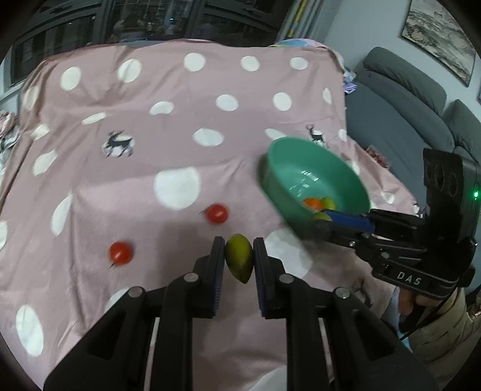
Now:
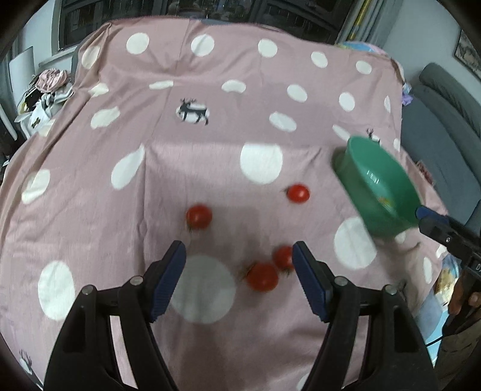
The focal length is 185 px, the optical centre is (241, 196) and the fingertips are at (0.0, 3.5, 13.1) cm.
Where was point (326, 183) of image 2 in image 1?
[248, 196]
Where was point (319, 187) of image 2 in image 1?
[240, 203]
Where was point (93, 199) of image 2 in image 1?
[40, 246]
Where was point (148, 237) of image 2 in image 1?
[80, 278]
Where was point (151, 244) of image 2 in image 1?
[84, 284]
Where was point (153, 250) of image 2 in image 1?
[86, 289]
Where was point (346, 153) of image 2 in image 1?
[267, 160]
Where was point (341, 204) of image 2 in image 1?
[266, 216]
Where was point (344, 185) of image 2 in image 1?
[269, 195]
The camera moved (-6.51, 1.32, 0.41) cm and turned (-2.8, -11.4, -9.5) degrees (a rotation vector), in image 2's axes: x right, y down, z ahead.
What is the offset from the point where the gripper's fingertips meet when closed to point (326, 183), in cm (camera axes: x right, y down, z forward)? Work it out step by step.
In image 1: (248, 196)
Lens distortion: too large to triangulate
Depth by eye ≈ 26.2 cm
Right of the camera ≈ 13.1 cm
Down from the camera ≈ -2.1 cm
From the fingertips = (right, down, depth) - fingertips = (13.1, -2.1, 26.2) - (0.0, 3.5, 13.1) = (13.1, -5.6, 13.1) cm
Would the fingertips close on that exact spot? no
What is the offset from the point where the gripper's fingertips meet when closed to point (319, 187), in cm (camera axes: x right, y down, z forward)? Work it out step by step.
In image 1: (240, 203)
Lens distortion: too large to triangulate
Depth by eye ≈ 26.2 cm
Right of the camera ≈ 11.8 cm
Down from the camera ≈ -1.4 cm
From the fingertips = (right, down, depth) - fingertips = (11.8, -1.4, 26.2) - (0.0, 3.5, 13.1) = (11.8, -4.9, 13.1) cm
Would the fingertips close on that exact spot? no
